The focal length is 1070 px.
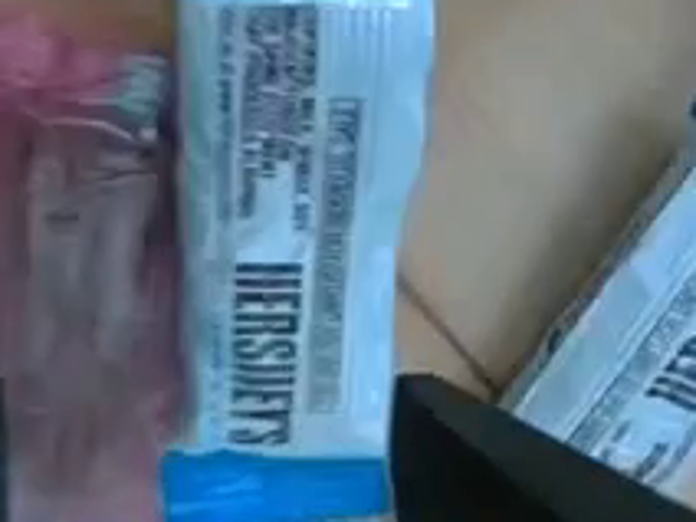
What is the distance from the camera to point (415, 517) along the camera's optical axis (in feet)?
0.34

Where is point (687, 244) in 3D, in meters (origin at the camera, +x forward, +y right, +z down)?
(0.146, 0.042, -0.002)

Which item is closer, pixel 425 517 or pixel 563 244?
pixel 425 517

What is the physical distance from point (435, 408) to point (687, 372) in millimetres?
67

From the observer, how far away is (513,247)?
15.6 centimetres

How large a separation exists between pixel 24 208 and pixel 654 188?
0.272ft

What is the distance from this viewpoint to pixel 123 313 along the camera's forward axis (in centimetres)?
14.7

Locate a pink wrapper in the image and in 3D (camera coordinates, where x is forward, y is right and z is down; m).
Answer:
(50,356), at (0.150, -0.043, 0.014)

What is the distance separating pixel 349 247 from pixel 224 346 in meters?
0.02

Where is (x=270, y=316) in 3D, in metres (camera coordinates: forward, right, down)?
(0.143, -0.011, 0.007)

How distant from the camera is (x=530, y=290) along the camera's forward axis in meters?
0.16

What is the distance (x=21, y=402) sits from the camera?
0.504 ft

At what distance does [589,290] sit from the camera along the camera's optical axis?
154 millimetres

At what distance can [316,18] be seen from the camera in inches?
4.93

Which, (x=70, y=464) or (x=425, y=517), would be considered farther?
(x=70, y=464)

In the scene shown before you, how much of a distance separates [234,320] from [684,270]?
5.8 centimetres

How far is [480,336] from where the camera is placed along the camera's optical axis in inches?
6.38

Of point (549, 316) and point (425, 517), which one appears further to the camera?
point (549, 316)
